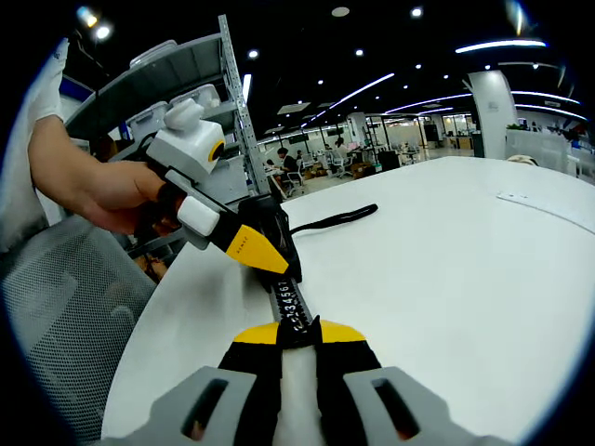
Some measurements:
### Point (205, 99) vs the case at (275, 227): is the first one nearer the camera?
no

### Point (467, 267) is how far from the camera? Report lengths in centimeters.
12.3 cm

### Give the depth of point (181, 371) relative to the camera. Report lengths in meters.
0.101 m

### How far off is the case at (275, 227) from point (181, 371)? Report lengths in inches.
6.0 in

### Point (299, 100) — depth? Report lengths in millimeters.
4520 mm

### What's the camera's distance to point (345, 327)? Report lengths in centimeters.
9.4 cm

